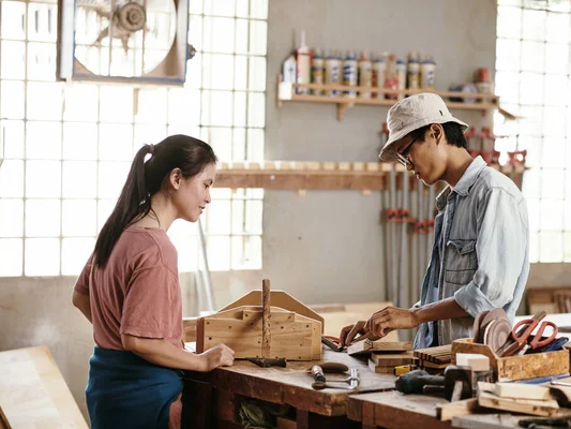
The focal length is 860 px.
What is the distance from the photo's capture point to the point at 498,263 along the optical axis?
9.59ft

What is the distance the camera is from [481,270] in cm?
291

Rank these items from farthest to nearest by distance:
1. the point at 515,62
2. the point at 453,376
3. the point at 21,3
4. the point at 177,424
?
the point at 515,62
the point at 21,3
the point at 177,424
the point at 453,376

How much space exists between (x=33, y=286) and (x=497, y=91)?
4.04 m

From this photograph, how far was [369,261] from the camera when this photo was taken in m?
6.56

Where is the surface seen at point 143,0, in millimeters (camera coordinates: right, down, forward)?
(-791, -1187, 4765)

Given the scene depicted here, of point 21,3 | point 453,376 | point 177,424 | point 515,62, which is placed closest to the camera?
point 453,376

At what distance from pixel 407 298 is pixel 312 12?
2293 millimetres

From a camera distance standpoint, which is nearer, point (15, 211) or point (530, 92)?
point (15, 211)

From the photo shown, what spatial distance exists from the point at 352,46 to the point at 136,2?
2166 mm

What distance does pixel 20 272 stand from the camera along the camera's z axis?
5637 millimetres

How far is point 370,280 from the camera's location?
6.57 m

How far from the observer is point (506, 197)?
9.77ft

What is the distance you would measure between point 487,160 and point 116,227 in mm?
4523

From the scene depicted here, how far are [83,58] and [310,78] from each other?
190 cm

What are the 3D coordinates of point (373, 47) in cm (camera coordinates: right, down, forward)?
(67, -127, 653)

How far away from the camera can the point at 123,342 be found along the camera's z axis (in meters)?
2.68

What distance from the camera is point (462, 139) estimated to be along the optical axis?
3138 mm

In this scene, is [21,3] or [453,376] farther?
[21,3]

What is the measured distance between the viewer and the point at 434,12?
265 inches

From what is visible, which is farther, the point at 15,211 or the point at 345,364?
the point at 15,211

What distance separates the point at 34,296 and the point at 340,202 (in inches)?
90.6

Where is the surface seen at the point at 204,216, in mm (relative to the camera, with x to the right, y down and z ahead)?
(-580, 11, 6106)
